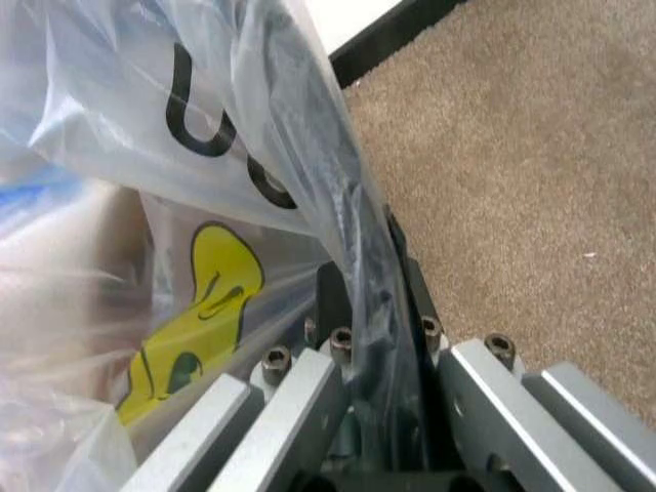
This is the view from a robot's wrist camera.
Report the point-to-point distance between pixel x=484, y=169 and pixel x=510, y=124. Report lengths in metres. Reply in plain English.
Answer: Somewhere around 0.050m.
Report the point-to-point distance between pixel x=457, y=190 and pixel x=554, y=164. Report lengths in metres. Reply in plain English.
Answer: Somewhere around 0.098m.
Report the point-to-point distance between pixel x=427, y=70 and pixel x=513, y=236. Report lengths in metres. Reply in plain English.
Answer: Somewhere around 0.204m.
